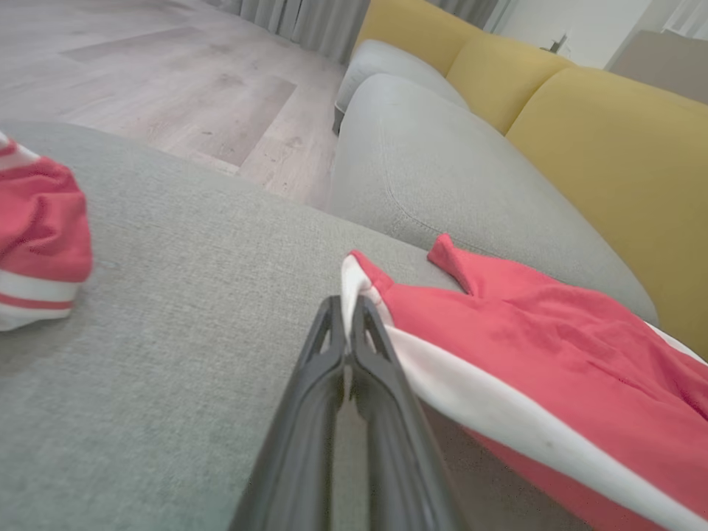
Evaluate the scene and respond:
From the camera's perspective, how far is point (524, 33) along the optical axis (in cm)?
234.9

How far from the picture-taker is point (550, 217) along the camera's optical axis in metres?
0.660

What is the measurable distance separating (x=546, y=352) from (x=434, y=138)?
0.617 meters

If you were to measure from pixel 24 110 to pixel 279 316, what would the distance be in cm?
114.2

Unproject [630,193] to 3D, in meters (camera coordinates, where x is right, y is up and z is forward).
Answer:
(0.642, 0.167, 0.833)

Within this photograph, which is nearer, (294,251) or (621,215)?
(294,251)

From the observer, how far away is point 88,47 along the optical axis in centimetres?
133.2

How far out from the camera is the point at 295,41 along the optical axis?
10.462 ft

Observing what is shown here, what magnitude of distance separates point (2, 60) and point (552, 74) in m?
1.852

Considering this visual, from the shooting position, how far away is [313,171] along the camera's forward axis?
4.264 ft

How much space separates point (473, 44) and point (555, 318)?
2.437 meters

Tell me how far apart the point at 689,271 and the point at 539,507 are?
0.726 m

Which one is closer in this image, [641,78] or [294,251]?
[294,251]

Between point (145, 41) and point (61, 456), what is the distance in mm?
2061

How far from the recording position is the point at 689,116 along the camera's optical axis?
786 mm

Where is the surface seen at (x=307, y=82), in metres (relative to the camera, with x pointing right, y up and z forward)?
(-0.283, 1.123, 2.240)

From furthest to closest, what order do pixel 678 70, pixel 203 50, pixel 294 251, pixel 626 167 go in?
pixel 203 50
pixel 678 70
pixel 626 167
pixel 294 251

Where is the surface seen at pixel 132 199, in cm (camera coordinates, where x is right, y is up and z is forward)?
(-14.3, 4.3, 22.8)

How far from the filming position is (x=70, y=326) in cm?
14.6

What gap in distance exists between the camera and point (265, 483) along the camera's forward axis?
54 millimetres

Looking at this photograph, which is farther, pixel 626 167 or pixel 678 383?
pixel 626 167

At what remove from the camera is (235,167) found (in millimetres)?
1095

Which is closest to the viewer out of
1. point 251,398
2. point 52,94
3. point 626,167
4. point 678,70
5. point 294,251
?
point 251,398
